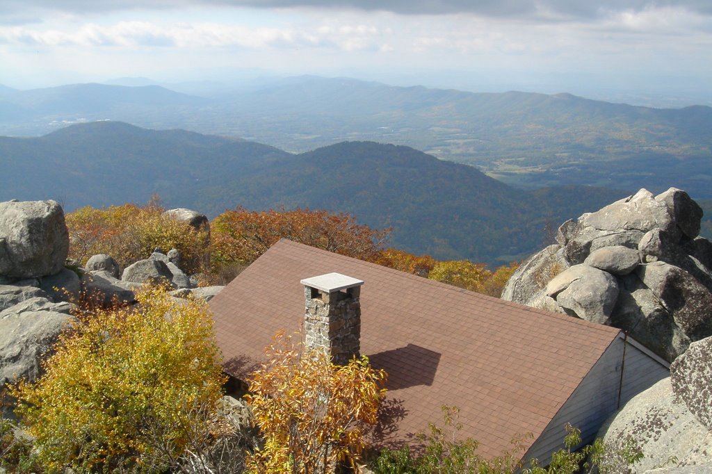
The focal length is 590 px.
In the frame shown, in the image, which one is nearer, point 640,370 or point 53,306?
point 640,370

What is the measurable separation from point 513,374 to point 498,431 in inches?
64.7

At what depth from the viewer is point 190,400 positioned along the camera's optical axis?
12688 mm

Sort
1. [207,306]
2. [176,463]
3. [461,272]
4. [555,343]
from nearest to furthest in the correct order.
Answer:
[176,463]
[555,343]
[207,306]
[461,272]

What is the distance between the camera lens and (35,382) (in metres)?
17.1

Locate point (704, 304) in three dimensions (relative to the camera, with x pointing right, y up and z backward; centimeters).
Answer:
(1139, -221, -1941)

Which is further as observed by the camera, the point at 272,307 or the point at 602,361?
the point at 272,307

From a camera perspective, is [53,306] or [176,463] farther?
[53,306]

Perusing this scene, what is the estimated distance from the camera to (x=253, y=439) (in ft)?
46.3

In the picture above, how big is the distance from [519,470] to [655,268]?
11.6 m

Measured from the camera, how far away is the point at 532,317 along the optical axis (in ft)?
48.4

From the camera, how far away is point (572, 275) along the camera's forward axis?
813 inches

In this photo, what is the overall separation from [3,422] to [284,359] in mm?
6834

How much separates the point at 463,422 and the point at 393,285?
18.1 ft

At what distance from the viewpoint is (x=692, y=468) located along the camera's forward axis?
18.5 ft

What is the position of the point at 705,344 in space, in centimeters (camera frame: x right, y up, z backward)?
(657, -202, -1117)

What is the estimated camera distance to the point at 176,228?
38594mm

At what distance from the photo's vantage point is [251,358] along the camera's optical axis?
1681 centimetres

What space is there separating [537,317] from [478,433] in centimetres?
359

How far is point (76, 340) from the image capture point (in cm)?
1559

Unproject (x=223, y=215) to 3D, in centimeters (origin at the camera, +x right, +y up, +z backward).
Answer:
(-1078, 173, -4834)

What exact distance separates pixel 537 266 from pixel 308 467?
17.4 meters

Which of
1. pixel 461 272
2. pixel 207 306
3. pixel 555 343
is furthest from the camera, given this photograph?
pixel 461 272
